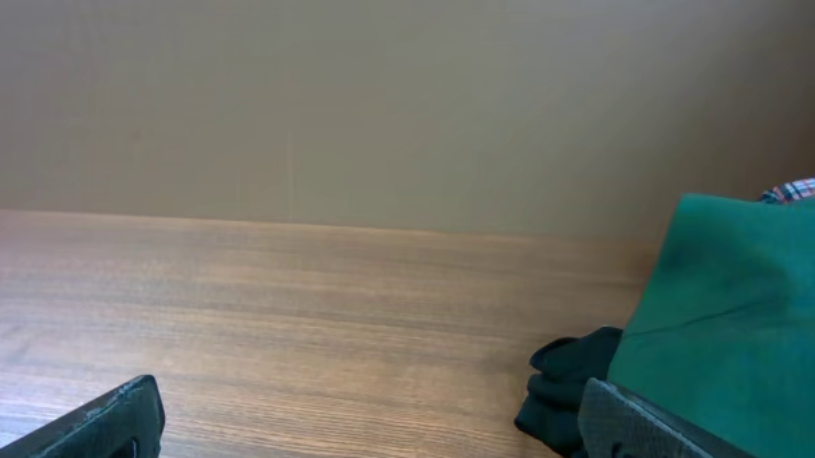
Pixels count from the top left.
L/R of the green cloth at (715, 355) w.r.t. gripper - Right.
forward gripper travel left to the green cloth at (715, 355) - 90mm.
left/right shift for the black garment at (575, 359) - Right: 136mm.
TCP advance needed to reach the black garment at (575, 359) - 172mm.
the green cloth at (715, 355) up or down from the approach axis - Down.
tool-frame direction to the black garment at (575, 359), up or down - Down.
